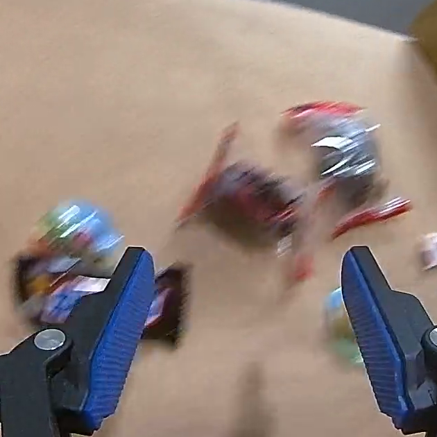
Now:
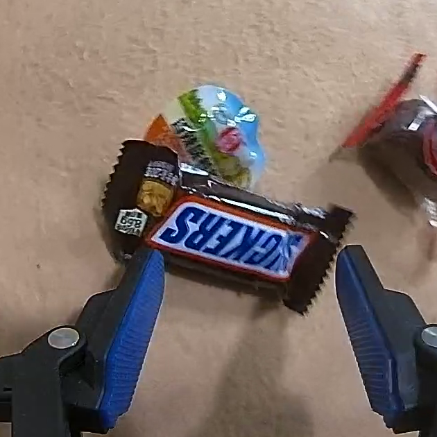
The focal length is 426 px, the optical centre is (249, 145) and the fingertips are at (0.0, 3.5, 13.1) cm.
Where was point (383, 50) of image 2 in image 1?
[215, 126]
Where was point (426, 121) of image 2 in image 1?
[236, 182]
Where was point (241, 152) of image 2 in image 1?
[92, 247]
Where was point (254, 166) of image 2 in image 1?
[109, 253]
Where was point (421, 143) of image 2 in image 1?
[238, 200]
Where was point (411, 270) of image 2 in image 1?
[275, 298]
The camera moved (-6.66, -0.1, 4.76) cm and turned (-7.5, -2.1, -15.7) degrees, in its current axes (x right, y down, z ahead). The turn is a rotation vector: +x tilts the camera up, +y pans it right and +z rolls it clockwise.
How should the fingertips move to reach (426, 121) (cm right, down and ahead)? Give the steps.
Match in image 1: (236, 182)
Lens distortion: noticeable, but triangulation still works here
Without the rotation = (236, 182) rotated by (7.5, 2.1, 15.7) degrees = (250, 124)
Disparity in x = 250 - 426 = -176 px
Pixels from centre = 250 - 249 = 1 px
Depth = (focal length * move right - pixels from centre * move ahead) / disparity = (426 * (-6.66) - 1 * 4.76) / (-176) = (-2837.16 - 4.76) / (-176) = -2841.92 / (-176) = 16.1 cm
Right of the camera ≈ 7.1 cm
Down from the camera ≈ -1.0 cm
From the fingertips = (right, down, depth) - fingertips = (7.1, -1.0, 16.1) - (0.0, 3.5, 13.1) = (7.1, -4.5, 3.0) cm
Between the fingers? no
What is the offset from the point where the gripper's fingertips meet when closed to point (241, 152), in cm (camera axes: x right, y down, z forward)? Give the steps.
Match in image 1: (92, 247)
Lens distortion: too large to triangulate
Depth ≈ 13.7 cm
Right of the camera = (x - centre x) * depth / focal length = (241 - 249) * 13.7 / 426 = -0.3 cm
Down from the camera = (y - centre y) * depth / focal length = (152 - 145) * 13.7 / 426 = 0.2 cm
From the fingertips = (right, down, depth) - fingertips = (-0.3, 0.2, 13.7) - (0.0, 3.5, 13.1) = (-0.3, -3.3, 0.6) cm
Between the fingers? no
